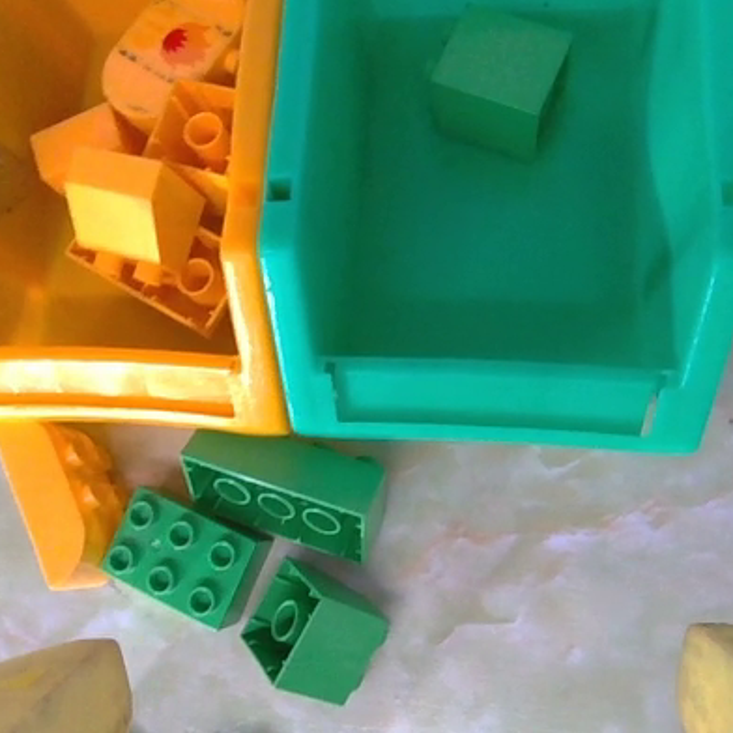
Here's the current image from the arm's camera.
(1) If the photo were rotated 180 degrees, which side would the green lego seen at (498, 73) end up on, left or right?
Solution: left
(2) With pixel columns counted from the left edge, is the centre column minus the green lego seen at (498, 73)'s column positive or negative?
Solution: negative
